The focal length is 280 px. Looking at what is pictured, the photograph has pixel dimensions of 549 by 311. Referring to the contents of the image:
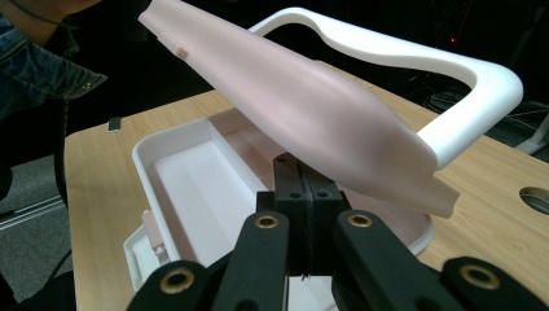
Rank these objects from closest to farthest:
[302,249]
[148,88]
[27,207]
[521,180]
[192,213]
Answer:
1. [302,249]
2. [192,213]
3. [521,180]
4. [148,88]
5. [27,207]

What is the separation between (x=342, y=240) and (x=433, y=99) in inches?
81.96

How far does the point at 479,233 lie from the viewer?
320 mm

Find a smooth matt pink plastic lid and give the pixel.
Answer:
(304,110)

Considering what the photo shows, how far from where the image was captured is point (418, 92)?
178.0 centimetres

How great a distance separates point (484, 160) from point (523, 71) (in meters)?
1.82

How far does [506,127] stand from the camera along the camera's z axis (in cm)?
159.8

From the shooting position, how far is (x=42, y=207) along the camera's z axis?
4.140 feet

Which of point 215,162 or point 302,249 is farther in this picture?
point 215,162

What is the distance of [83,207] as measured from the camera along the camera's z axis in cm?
37.4

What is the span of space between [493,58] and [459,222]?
1822 millimetres

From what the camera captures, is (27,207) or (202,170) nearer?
(202,170)

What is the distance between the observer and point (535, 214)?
0.34 m

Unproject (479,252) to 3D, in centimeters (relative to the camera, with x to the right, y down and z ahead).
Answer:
(22.3, 10.5, 30.3)

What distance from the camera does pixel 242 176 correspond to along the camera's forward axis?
0.24m

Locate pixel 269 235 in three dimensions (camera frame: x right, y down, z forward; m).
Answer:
(-0.001, 0.018, 0.065)

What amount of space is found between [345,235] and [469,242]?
0.33 m

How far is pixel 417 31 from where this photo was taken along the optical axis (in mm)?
1517
